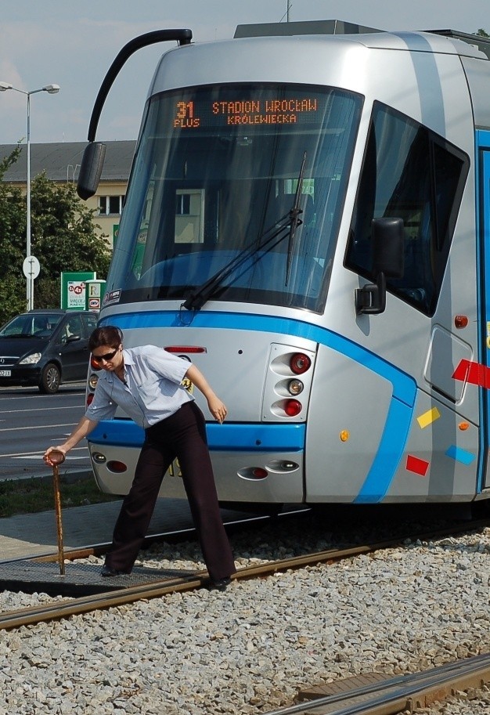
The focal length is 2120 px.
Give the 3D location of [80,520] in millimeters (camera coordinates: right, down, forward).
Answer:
(-1396, 1380, 17930)

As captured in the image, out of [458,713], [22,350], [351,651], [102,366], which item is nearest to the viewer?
[458,713]

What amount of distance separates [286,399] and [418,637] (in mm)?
3029

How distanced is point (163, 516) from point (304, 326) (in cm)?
504

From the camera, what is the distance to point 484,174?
15661mm

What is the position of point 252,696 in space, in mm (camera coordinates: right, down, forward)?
(31, 1426, 8904)

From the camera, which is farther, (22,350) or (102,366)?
(22,350)

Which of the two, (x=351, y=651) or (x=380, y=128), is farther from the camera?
(x=380, y=128)

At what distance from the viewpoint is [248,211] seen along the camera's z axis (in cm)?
1429

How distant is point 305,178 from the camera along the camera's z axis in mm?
14230

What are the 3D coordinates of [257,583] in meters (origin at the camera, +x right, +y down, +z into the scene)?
(0.07, 1.39, 13.00)

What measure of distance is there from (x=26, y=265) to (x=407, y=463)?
4983 centimetres

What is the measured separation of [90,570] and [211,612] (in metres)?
2.14

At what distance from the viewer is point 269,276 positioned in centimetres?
1399

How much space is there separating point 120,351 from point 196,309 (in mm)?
1385

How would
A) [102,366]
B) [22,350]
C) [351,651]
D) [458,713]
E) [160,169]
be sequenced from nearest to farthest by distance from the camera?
[458,713], [351,651], [102,366], [160,169], [22,350]

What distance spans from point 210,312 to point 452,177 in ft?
7.64

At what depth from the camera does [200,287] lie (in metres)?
14.2

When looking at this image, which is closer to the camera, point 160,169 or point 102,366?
point 102,366

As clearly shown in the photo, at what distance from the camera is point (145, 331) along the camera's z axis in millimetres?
14400

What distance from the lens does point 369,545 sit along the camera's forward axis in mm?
15212

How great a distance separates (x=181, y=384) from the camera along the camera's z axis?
13344mm

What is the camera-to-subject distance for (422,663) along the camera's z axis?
996cm
